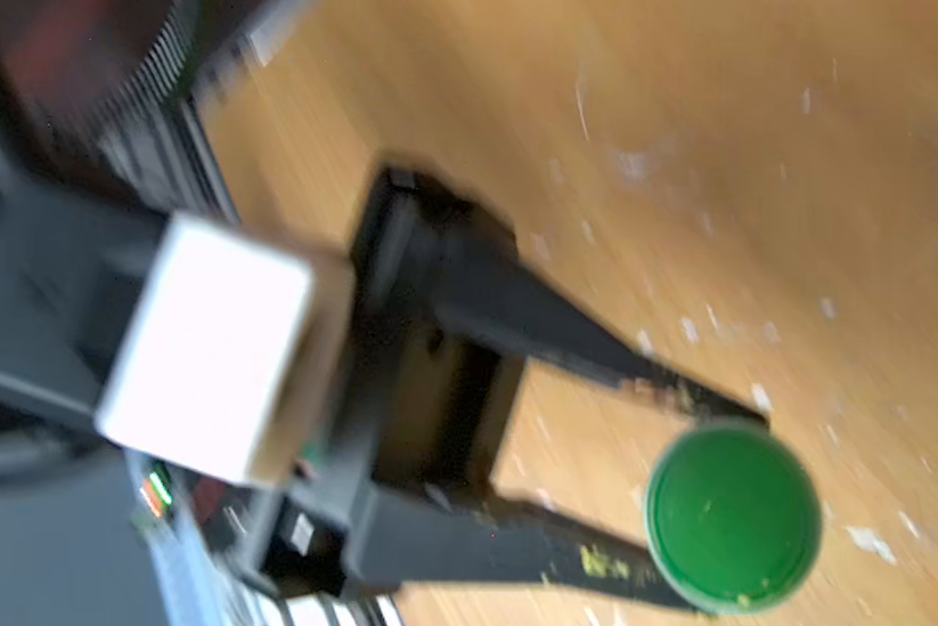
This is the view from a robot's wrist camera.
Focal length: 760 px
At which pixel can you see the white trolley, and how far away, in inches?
I can't answer that: there isn't a white trolley in the photo.
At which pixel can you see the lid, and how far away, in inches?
column 731, row 515, 5.5 inches
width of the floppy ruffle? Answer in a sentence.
The camera can't see the floppy ruffle from here.
